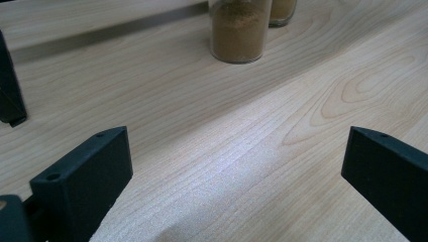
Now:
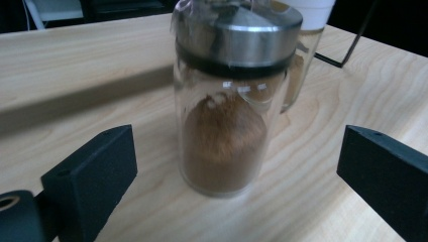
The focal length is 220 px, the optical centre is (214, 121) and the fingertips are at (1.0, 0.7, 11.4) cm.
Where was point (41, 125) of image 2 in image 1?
[115, 37]
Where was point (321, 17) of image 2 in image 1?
out of view
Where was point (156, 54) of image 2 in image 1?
out of view
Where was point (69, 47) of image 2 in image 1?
out of view
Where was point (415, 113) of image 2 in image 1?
[393, 23]
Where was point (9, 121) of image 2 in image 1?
[94, 36]
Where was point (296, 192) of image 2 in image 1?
[288, 61]
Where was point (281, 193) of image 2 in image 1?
[279, 62]
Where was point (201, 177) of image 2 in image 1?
[225, 45]
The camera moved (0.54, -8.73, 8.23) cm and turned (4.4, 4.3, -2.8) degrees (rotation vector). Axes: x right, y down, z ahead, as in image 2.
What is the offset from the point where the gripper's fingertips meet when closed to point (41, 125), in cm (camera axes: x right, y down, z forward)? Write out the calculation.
Same point in image 1: (115, 37)
Lens distortion: small
Without the rotation = (115, 37) rotated by (-4.4, -4.3, 2.8) degrees = (101, 48)
Disparity in y = 48 - 125 = -77 px
Pixels from centre = 48 - 121 = -73 px
Depth = (focal length * move down - pixels from centre * move ahead) / disparity = (220 * (-8.73) - (-73) * 8.23) / (-77) = (-1920.6 - (-600.79)) / (-77) = -1319.81 / (-77) = 17.1 cm
Right of the camera ~ -13.6 cm
Down from the camera ~ 0.3 cm
From the fingertips = (right, down, depth) - fingertips = (-13.6, 0.3, 17.1) - (1.0, 0.7, 11.4) = (-14.6, -0.4, 5.7) cm
If I closed now, would that point be between the fingertips? no
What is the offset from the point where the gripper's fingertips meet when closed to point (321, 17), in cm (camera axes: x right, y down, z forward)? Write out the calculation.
Same point in image 1: out of view, so can't triangulate
Depth ~ 14.7 cm
Right of the camera = (x - centre x) * depth / focal length = (321 - 214) * 14.7 / 220 = 7.1 cm
Down from the camera = (y - centre y) * depth / focal length = (17 - 121) * 14.7 / 220 = -6.9 cm
From the fingertips = (right, down, depth) - fingertips = (7.1, -6.9, 14.7) - (1.0, 0.7, 11.4) = (6.1, -7.6, 3.3) cm
If I closed now, would that point be between the fingertips? no
